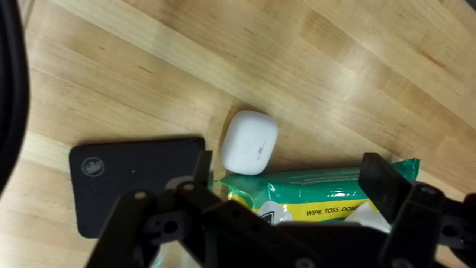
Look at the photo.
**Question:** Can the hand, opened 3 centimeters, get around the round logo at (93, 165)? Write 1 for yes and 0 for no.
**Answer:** 1

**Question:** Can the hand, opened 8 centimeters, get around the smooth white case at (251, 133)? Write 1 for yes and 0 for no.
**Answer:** 1

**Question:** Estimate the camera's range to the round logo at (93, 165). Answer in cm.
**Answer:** 24.2

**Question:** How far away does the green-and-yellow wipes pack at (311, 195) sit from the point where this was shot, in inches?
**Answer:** 10.5

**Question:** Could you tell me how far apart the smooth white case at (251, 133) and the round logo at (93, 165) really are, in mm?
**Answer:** 143

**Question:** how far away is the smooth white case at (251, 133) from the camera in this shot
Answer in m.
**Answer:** 0.249

